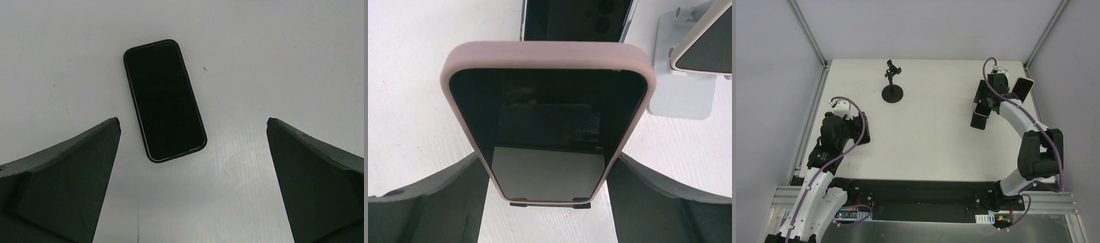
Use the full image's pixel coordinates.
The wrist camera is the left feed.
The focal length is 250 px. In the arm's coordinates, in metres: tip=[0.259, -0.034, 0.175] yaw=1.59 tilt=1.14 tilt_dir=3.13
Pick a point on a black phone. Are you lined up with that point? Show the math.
Black phone: at (164, 100)
Going straight down, the gripper lands at: (185, 142)
Offset right in the image ≈ -0.028 m
Offset up in the image ≈ 0.051 m
Image right, in the arm's axes = (cos(yaw), sin(yaw)) = (cos(1.59), sin(1.59)) = (-0.019, 1.000)
Image up, in the arm's axes = (-sin(yaw), cos(yaw)) = (-1.000, -0.019)
Move = offset right × image right + offset up × image up = -0.028 × (-0.019, 1.000) + 0.051 × (-1.000, -0.019) = (-0.050, -0.029) m
New position = tip + move = (0.259, -0.034) + (-0.050, -0.029) = (0.209, -0.063) m
Length of the move = √((-0.050)² + (-0.029)²) = 0.058 m
Lined up (within 0.02 m)? 0.058 ≥ 0.02, so no
